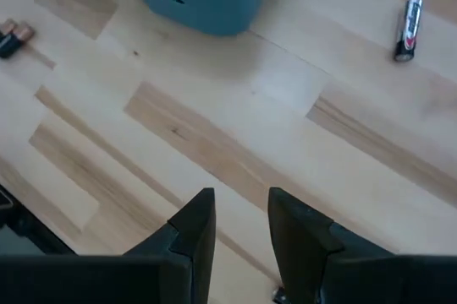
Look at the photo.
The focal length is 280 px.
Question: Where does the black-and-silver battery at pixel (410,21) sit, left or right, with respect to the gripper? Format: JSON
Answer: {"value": "right"}

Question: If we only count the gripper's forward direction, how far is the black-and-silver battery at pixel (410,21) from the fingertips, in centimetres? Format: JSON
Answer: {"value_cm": 15.4}

